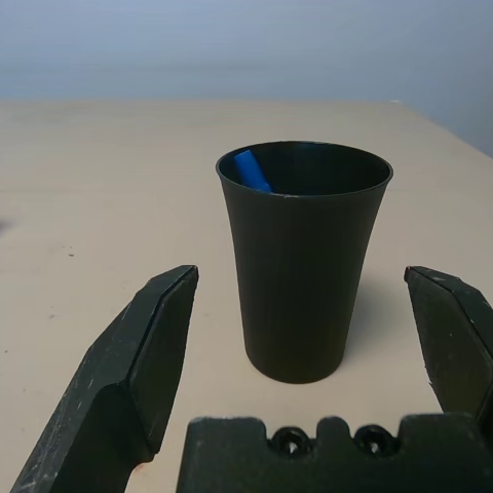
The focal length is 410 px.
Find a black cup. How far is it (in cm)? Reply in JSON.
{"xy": [300, 235], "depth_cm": 17.1}
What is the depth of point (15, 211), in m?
0.421
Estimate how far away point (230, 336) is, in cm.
25.7
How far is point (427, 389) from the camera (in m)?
0.221
